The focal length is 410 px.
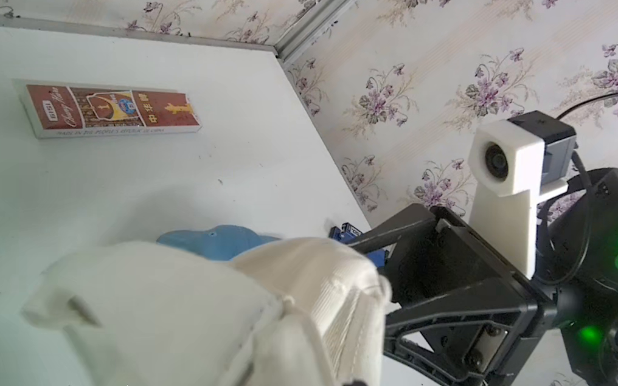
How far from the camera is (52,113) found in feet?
1.359

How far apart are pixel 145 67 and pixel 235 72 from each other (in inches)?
6.65

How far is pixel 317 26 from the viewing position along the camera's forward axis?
83.6 centimetres

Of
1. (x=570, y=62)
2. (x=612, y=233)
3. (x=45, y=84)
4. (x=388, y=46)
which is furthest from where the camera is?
(x=388, y=46)

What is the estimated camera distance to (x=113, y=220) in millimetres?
427

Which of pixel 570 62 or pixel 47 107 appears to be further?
pixel 570 62

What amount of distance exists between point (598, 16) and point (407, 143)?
0.381 meters

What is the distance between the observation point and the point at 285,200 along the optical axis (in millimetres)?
635

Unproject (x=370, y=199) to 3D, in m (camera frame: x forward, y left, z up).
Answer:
(0.888, -0.139, -0.010)

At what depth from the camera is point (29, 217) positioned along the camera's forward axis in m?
0.376

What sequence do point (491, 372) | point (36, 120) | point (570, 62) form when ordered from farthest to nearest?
point (570, 62) > point (36, 120) > point (491, 372)

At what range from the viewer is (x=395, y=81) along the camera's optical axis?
2.639 ft

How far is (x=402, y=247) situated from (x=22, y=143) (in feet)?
1.172

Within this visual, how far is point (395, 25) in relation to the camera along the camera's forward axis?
0.777 m

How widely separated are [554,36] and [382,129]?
1.139 feet

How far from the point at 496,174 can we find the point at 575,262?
0.323 feet

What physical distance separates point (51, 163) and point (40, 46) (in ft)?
0.446

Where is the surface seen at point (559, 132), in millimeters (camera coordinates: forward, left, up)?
(201, -131, 29)

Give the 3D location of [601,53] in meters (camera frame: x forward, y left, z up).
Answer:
(0.630, -0.489, 0.218)

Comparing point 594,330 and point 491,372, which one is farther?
point 594,330

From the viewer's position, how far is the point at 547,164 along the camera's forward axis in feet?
0.675

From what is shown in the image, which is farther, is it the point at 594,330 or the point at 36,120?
the point at 36,120

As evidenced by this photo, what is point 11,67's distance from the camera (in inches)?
16.69
